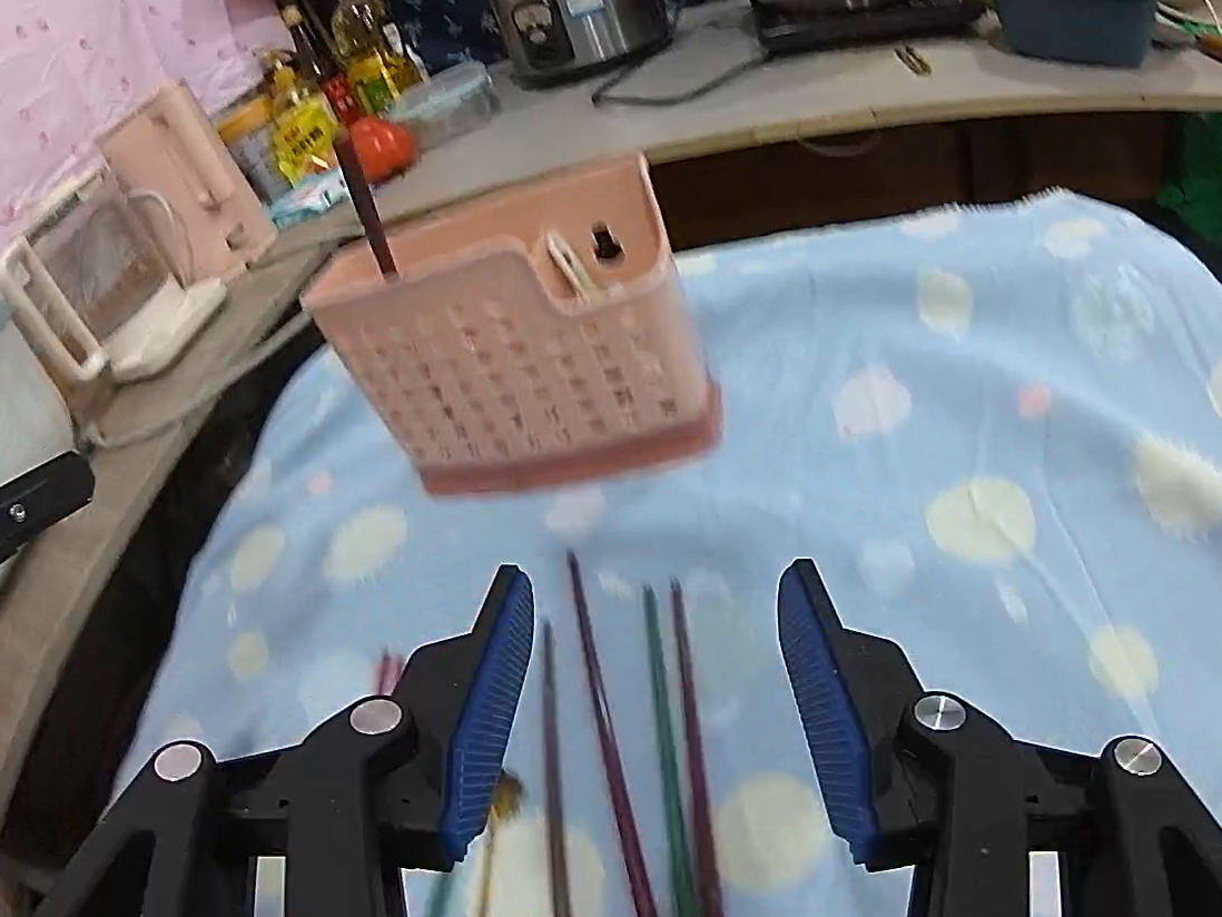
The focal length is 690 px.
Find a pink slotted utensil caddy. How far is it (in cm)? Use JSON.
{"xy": [528, 356], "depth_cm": 32.7}
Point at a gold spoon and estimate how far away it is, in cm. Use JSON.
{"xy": [485, 880], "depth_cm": 22.8}
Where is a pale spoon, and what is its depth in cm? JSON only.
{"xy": [565, 266], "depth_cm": 34.5}
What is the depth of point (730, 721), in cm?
25.5
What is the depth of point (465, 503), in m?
0.391
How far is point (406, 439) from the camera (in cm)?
38.2
